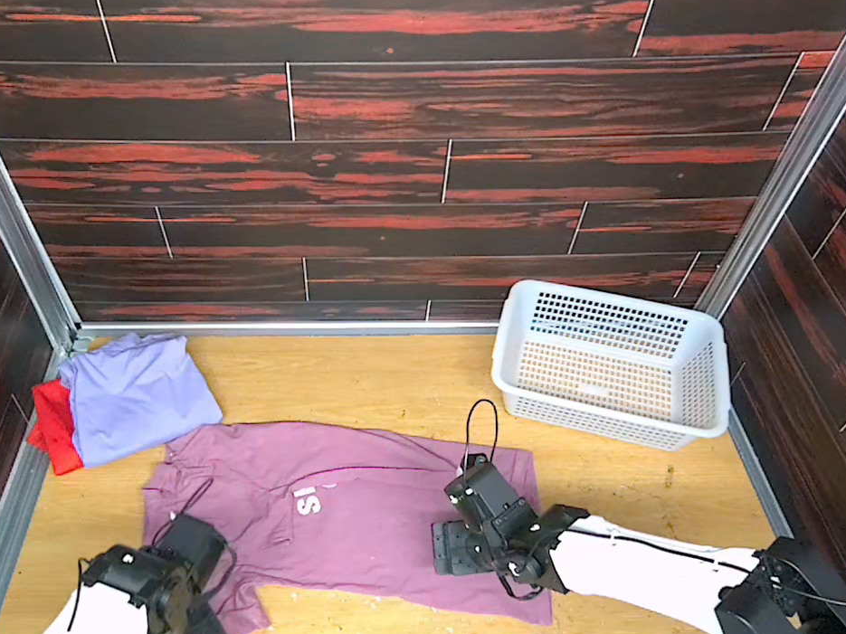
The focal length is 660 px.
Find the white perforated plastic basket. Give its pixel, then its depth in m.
(627, 369), 1.159 m
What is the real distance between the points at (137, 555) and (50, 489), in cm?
49.9
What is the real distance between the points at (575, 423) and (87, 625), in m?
0.780
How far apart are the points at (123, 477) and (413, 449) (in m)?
0.454
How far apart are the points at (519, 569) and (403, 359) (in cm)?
58.2
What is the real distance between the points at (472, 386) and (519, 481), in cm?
20.3
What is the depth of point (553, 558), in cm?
62.8
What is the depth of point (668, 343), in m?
1.142
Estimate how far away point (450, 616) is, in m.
0.895
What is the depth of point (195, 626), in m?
0.745
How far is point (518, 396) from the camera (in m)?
1.032
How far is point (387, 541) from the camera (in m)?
0.958
